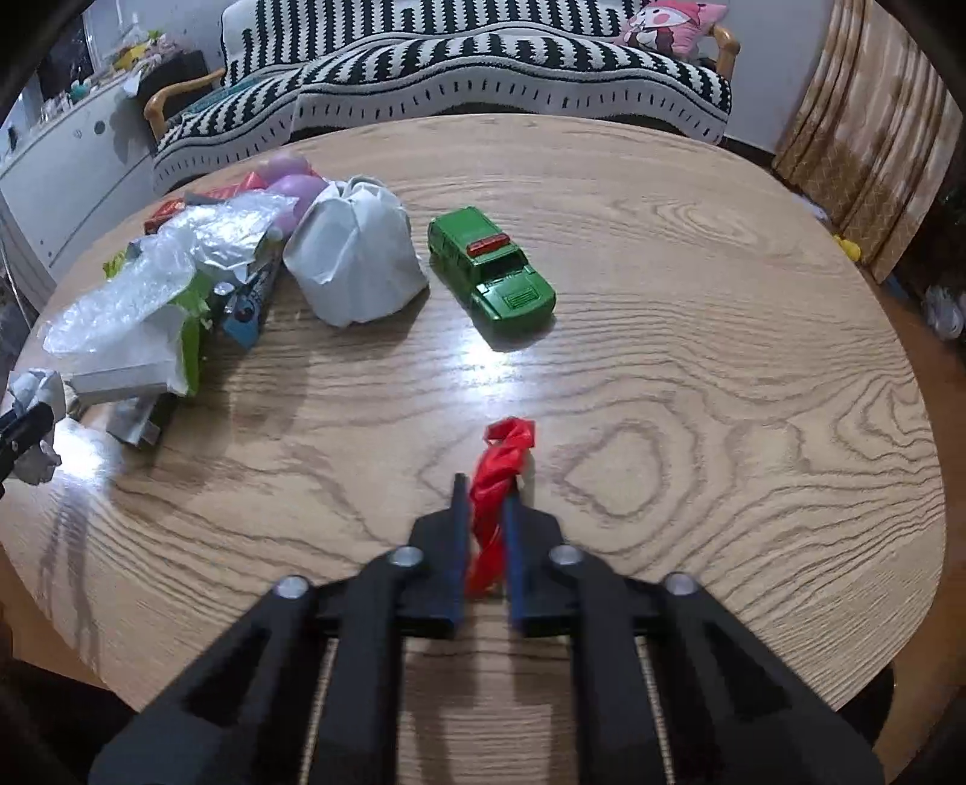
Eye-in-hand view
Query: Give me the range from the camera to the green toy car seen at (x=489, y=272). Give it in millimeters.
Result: Around 158 mm.
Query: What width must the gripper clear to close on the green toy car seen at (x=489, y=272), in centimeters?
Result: Around 3.8 cm.
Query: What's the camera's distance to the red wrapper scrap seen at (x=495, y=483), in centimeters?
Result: Around 10.7 cm.
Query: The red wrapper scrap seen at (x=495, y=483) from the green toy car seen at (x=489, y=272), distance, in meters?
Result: Around 0.095 m.
